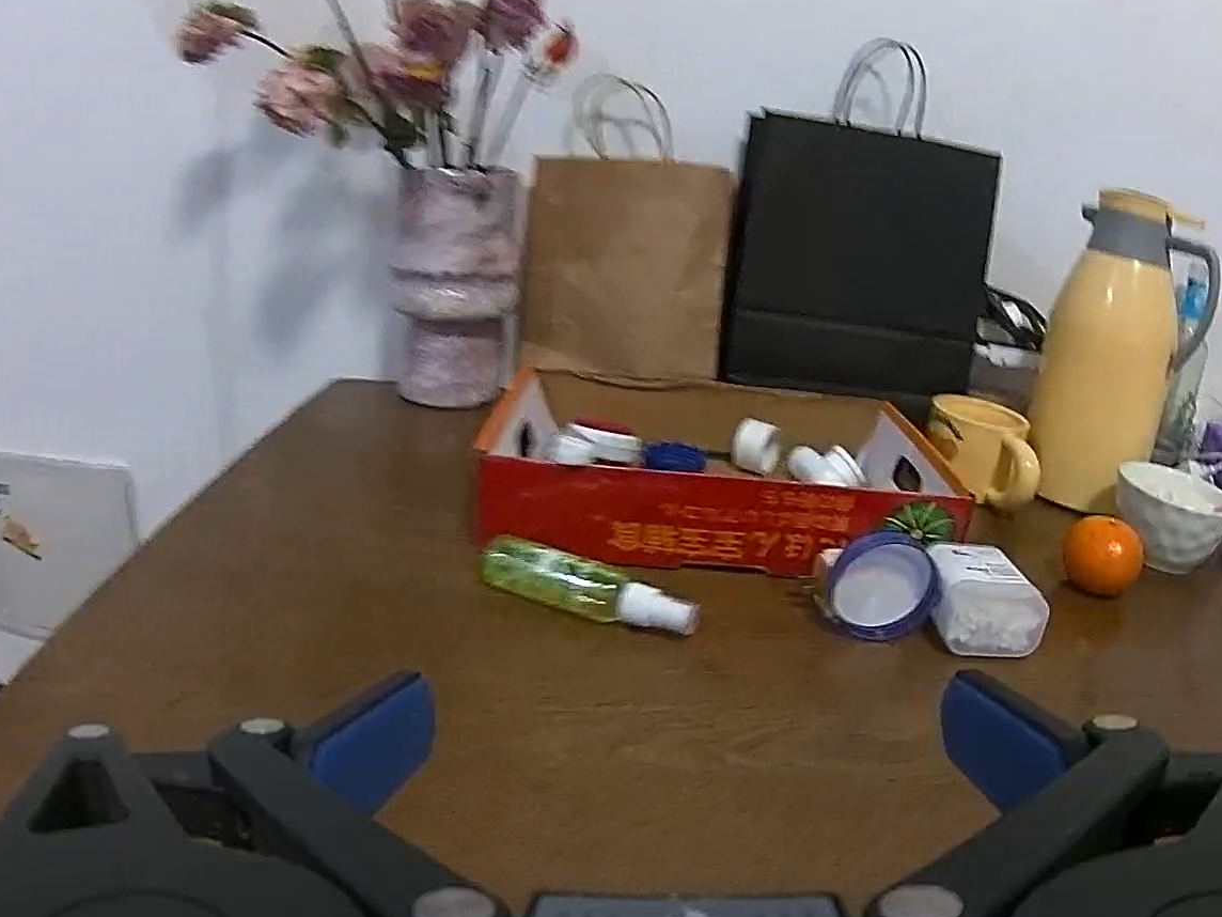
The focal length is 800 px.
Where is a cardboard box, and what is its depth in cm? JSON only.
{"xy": [727, 517], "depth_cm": 51.4}
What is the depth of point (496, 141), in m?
0.798
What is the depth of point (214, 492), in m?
0.543
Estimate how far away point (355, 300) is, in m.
0.853
